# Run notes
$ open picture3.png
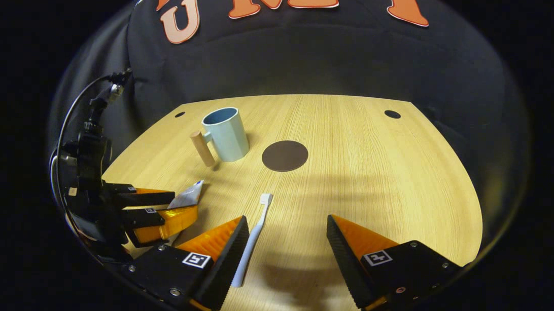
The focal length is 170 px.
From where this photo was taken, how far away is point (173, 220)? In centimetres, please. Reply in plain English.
Point (173, 220) is at a depth of 15.2 centimeters.
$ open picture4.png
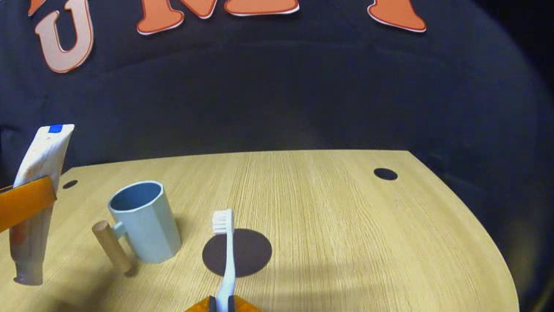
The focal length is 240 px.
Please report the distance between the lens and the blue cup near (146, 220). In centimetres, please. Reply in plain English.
The camera depth at the blue cup near (146, 220) is 22.9 centimeters.
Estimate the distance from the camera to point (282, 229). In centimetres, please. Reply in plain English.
In camera coordinates, point (282, 229) has a depth of 33.8 centimeters.
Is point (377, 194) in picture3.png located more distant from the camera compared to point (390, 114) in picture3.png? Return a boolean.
false
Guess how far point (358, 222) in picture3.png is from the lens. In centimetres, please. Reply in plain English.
Point (358, 222) in picture3.png sits 17.2 centimeters from the camera.
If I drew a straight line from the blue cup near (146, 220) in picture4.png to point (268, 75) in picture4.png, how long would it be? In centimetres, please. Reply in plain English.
Point (268, 75) in picture4.png lies at a distance from the blue cup near (146, 220) in picture4.png of about 40.4 centimeters.
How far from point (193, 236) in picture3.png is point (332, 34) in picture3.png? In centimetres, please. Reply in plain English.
The segment joining point (332, 34) in picture3.png and point (193, 236) in picture3.png has a length of 56.9 centimeters.
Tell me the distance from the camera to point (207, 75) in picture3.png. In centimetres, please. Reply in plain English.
The distance between the lens and point (207, 75) in picture3.png is 52.7 centimeters.
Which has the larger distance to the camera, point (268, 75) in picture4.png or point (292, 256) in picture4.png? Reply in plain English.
When point (268, 75) in picture4.png and point (292, 256) in picture4.png are compared by camera distance, the farther is point (268, 75) in picture4.png.
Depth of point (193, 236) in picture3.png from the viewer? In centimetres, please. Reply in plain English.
Point (193, 236) in picture3.png sits 18.6 centimeters from the camera.
